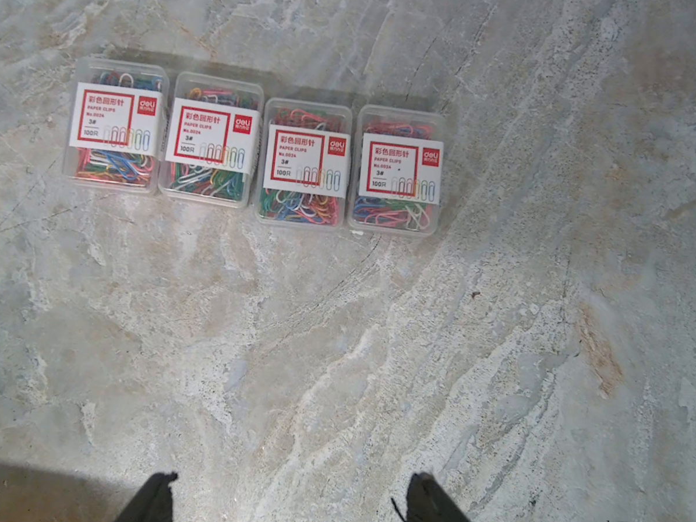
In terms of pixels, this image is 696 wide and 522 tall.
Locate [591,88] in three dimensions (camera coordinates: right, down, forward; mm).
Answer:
(160, -108, 302)

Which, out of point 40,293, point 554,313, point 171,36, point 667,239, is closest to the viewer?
point 40,293

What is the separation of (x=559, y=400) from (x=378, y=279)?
134mm

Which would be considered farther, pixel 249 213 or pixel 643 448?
pixel 643 448

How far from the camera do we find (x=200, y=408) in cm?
22.2

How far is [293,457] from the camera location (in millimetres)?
232

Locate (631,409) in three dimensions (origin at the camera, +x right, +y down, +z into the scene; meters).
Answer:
(0.176, 0.089, 0.282)

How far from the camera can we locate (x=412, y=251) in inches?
10.36

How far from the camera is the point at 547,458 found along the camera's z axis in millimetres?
266

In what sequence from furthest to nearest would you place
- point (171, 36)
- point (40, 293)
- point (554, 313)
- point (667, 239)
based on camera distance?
point (667, 239)
point (554, 313)
point (171, 36)
point (40, 293)

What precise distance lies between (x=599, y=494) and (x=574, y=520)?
22 millimetres

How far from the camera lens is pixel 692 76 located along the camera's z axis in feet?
1.05

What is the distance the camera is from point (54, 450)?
0.658 feet

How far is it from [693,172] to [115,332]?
0.39m

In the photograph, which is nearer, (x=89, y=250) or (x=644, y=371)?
(x=89, y=250)

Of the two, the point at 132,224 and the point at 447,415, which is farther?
the point at 447,415

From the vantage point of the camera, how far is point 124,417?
0.695 ft

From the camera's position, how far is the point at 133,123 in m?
0.21

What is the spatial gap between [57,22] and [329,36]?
17.7 cm

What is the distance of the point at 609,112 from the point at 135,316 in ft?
1.10

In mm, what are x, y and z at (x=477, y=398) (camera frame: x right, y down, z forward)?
(78, 81, 261)

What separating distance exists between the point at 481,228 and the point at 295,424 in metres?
0.17

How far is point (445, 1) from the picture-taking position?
28.8 centimetres
